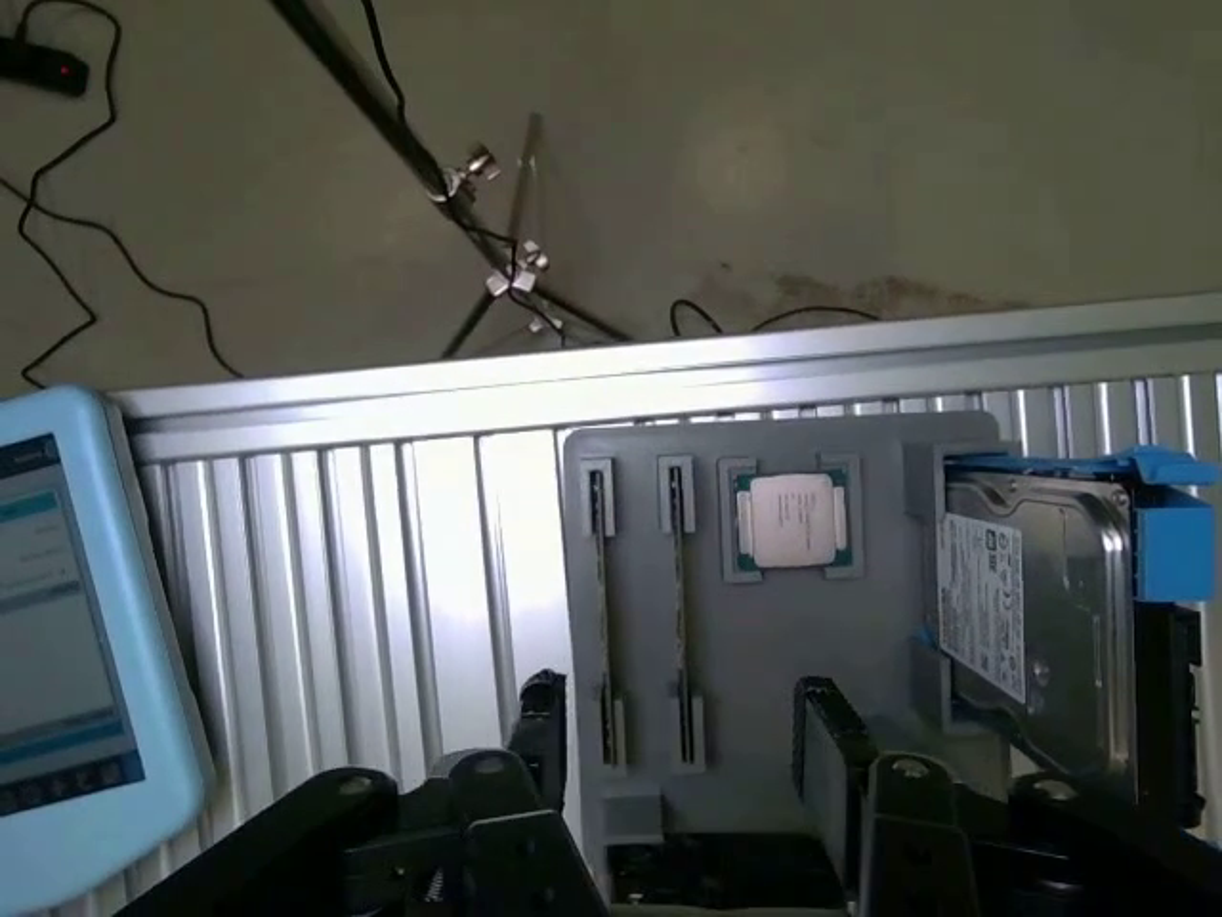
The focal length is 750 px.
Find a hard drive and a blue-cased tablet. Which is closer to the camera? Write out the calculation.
Hard drive: at (1033, 549), depth ≈ 25.0 cm
Blue-cased tablet: at (104, 755), depth ≈ 33.3 cm
Compare the depths: 25.0 < 33.3
Closer to the camera: hard drive
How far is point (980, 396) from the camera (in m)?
0.361
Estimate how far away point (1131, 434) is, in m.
0.362
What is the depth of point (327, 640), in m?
0.368
